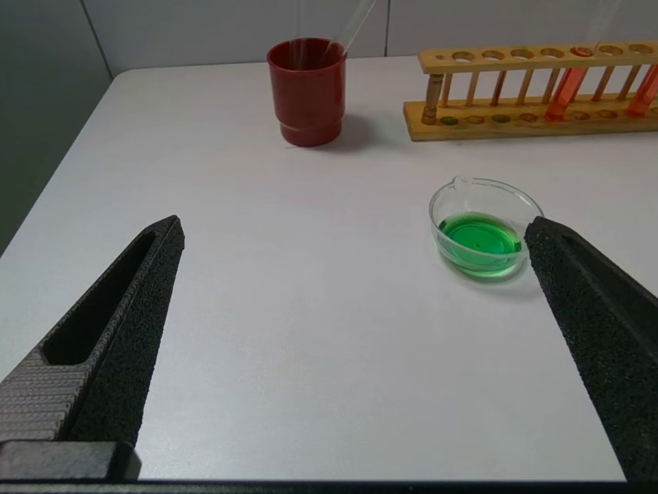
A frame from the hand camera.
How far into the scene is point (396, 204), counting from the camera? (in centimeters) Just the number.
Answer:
42.2
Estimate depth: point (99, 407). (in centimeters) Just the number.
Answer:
7.6
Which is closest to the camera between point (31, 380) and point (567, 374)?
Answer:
point (31, 380)
